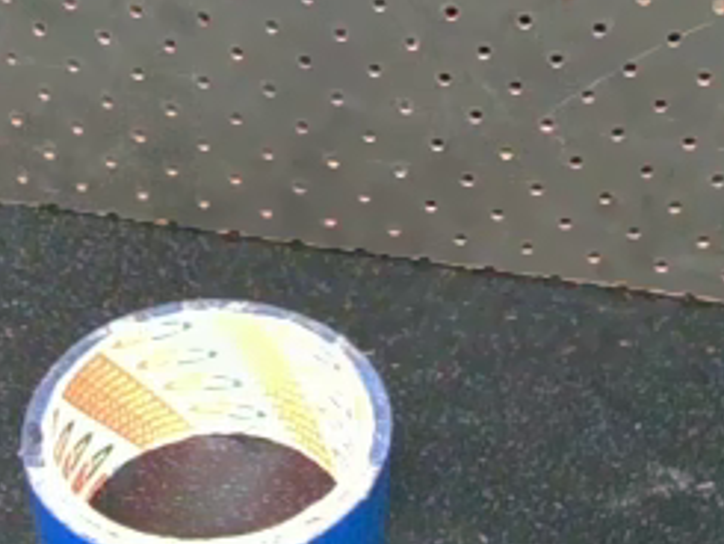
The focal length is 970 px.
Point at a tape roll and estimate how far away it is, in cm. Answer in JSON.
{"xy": [208, 412], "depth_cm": 29.5}
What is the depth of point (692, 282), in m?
0.373
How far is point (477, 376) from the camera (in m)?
0.333
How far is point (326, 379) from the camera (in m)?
0.273
